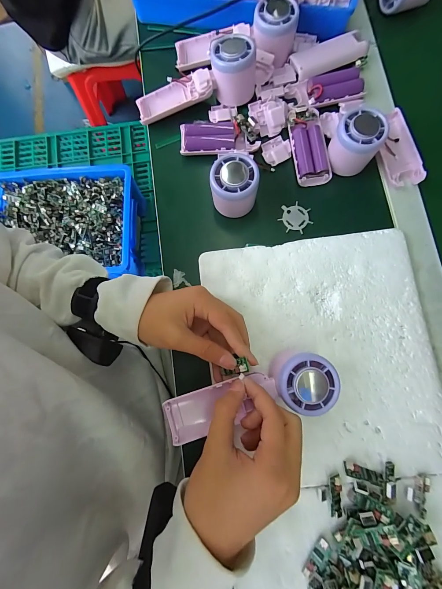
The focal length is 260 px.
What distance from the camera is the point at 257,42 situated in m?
0.344

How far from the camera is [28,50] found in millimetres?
1197

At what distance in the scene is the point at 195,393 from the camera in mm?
261

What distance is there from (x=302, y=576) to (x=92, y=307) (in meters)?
0.347

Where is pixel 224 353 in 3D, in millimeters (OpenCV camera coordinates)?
(3, 60, 265)

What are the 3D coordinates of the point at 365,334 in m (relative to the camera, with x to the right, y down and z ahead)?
(0.165, 0.046, 0.301)

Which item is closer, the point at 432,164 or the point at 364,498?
the point at 364,498

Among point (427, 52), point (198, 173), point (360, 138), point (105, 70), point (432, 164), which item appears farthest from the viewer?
point (105, 70)

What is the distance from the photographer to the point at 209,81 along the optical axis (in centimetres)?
33.8

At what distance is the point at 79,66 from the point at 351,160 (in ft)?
2.666

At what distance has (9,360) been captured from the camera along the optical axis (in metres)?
0.196

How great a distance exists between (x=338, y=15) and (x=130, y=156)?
584mm

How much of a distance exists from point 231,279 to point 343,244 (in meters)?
0.142

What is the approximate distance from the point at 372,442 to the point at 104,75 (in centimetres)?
108.1

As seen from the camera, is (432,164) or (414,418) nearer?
(414,418)

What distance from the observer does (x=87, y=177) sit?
623 millimetres

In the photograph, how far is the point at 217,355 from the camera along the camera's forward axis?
264mm

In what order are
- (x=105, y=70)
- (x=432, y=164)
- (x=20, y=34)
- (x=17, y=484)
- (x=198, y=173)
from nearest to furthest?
(x=17, y=484)
(x=198, y=173)
(x=432, y=164)
(x=105, y=70)
(x=20, y=34)

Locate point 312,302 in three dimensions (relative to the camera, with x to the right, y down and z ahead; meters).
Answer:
(0.108, 0.010, 0.311)

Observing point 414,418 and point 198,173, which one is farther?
point 198,173

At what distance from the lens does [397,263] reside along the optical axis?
1.020 feet

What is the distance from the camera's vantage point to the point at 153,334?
0.262 metres

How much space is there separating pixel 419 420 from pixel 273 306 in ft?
0.635
